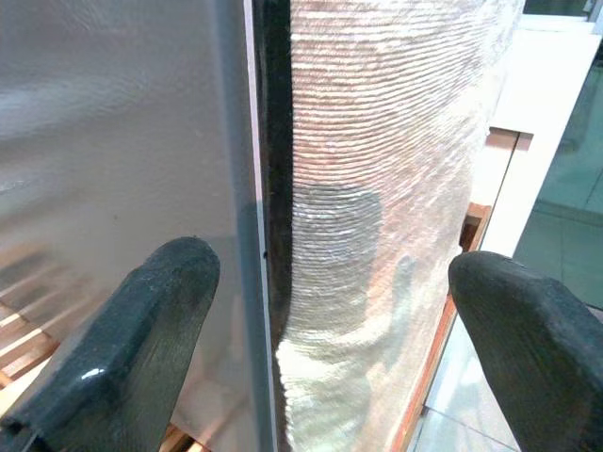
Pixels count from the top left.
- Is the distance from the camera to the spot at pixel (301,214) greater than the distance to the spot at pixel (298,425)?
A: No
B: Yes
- A
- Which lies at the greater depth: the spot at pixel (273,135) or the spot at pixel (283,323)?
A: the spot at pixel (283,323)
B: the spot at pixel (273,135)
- A
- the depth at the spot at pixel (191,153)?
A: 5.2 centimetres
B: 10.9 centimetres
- B
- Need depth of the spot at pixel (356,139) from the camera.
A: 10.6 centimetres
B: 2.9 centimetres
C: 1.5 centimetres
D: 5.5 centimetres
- A
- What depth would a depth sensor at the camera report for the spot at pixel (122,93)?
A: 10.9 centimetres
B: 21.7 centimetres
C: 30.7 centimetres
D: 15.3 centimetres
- A
